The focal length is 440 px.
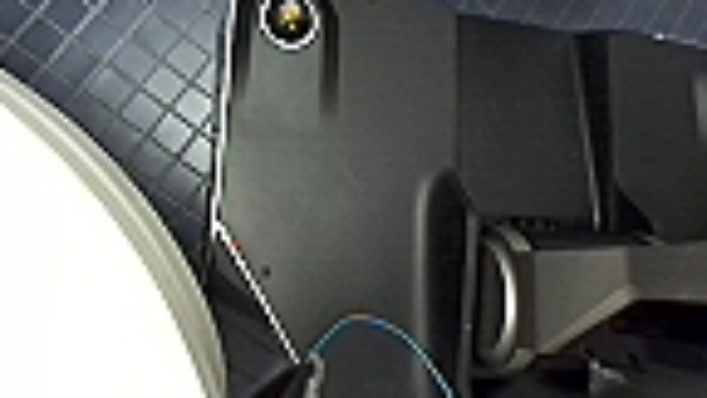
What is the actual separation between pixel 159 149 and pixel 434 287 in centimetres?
48.2

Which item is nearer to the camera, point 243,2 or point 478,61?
point 243,2

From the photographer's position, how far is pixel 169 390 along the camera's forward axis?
0.863 feet

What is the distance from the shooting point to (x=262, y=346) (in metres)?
0.706

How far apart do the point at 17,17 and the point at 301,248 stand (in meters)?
0.570

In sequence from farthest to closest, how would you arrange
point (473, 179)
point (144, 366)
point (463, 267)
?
point (473, 179) → point (463, 267) → point (144, 366)

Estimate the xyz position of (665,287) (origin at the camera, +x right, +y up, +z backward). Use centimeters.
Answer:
(17.5, -5.0, -23.7)

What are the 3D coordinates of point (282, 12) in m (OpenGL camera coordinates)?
(-0.064, 0.170, -0.406)

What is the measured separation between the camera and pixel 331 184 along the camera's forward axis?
41.7cm

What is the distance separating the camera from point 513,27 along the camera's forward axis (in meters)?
0.537

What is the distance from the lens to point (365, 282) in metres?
0.409

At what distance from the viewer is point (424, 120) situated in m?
0.443

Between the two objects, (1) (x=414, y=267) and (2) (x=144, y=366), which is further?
(1) (x=414, y=267)

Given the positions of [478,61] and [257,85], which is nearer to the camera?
[257,85]

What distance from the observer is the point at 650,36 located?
0.515 meters

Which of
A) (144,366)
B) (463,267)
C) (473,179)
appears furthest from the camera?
(473,179)

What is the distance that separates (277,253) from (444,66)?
0.254 metres

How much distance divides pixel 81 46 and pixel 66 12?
0.168 feet

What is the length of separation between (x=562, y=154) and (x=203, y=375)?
438 millimetres

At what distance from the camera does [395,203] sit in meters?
0.424

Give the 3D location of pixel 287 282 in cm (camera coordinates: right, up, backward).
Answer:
(-5.9, -7.5, -39.3)

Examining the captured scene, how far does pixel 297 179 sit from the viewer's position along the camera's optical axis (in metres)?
0.411

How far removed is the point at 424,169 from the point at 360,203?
73 millimetres
